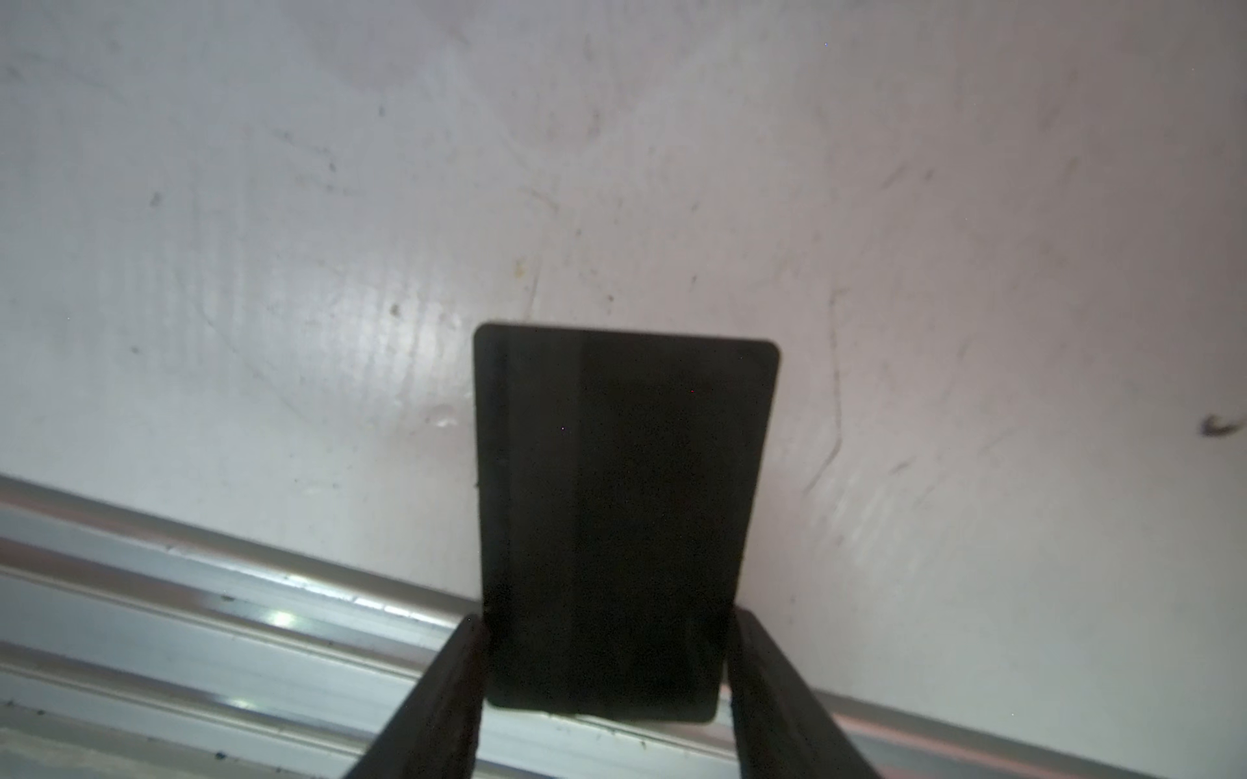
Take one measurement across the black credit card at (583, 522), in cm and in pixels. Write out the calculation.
Actual span ≈ 5.2 cm
Edge pixels: (480, 516), (745, 533)
Apparent span = √((745 − 480)² + (533 − 516)²) = 266 px
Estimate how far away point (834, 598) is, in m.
0.091
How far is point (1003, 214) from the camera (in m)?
0.068
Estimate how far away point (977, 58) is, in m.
0.062
